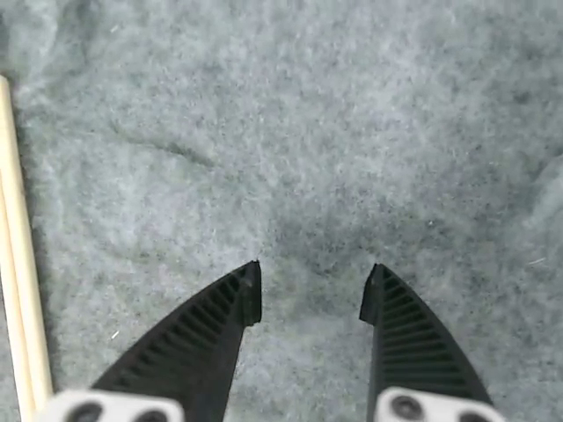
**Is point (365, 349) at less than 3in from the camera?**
Nope.

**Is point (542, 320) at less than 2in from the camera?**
Nope.

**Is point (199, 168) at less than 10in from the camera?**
Yep.

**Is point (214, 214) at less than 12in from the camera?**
Yep.

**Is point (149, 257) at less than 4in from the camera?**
Nope.

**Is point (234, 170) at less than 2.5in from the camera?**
Nope.

